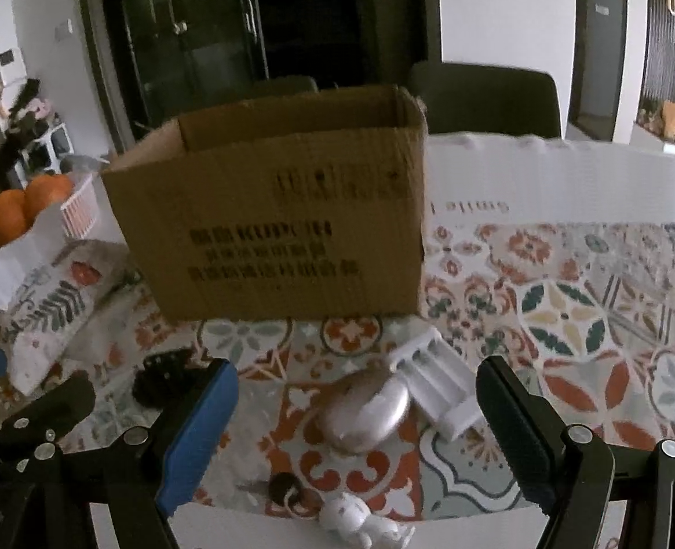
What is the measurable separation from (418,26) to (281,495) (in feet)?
5.141

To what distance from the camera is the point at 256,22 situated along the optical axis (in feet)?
3.895

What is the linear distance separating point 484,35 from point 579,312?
129.4cm

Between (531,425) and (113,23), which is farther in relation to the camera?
(113,23)

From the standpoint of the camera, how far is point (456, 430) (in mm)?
190

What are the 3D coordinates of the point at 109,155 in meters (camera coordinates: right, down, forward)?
(-1.182, -0.598, 1.497)

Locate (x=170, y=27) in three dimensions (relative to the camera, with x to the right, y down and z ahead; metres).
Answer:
(-0.767, -1.093, 1.190)

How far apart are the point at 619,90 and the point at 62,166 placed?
3753 mm

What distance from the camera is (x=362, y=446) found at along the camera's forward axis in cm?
18.6

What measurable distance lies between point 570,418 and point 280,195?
9.54 inches

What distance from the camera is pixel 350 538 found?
14.6 cm

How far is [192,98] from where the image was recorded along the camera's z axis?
56.31 inches

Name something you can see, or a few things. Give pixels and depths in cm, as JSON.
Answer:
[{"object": "silver-white computer mouse", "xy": [365, 415], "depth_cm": 19.3}, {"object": "white battery holder", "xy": [435, 383], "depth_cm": 22.4}, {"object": "key", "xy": [284, 490], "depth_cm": 18.1}, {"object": "open cardboard box", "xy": [281, 238], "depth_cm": 23.6}, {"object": "small white figurine", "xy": [362, 525], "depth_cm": 14.9}]

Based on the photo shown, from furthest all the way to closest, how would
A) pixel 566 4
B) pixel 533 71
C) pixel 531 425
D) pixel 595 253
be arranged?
pixel 566 4 → pixel 533 71 → pixel 595 253 → pixel 531 425

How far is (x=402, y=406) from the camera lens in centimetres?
20.0

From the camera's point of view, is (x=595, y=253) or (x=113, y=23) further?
(x=113, y=23)

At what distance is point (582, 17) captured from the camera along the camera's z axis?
6.801ft

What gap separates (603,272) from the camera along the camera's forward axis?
0.286 meters
